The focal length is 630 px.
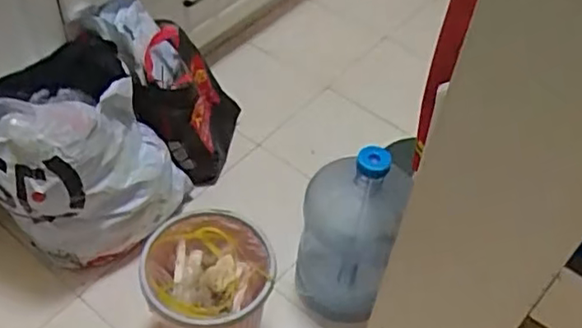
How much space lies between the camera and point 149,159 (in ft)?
4.298

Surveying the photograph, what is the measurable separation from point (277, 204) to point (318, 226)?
337mm

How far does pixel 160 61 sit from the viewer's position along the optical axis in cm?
139.9

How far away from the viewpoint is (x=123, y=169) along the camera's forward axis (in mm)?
1230

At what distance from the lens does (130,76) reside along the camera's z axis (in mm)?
1251

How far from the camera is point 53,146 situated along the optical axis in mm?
1098

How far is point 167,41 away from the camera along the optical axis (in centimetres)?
136.5

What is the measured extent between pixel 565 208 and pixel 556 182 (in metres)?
0.050

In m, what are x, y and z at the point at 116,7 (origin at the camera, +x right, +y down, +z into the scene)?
(-0.390, -0.350, 1.393)

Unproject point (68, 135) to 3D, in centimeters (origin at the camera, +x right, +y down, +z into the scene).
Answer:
(-39.9, -5.2, 111.0)

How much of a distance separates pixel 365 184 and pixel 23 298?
2.732 ft

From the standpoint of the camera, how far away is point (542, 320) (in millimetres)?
562

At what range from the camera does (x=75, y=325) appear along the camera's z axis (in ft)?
4.449

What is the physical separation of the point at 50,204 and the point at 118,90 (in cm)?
25.3

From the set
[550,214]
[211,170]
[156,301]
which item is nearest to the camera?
[550,214]

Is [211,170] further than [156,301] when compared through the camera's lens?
Yes

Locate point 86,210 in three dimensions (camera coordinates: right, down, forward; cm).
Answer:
(-39.8, 9.0, 120.7)

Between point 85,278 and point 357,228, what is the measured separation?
24.66 inches

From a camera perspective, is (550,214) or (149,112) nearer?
(550,214)

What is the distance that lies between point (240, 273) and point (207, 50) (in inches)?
34.32

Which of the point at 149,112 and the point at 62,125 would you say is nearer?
the point at 62,125

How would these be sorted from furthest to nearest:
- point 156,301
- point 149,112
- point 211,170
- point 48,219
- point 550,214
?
point 211,170 → point 149,112 → point 48,219 → point 156,301 → point 550,214

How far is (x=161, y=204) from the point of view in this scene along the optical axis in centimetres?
139.0
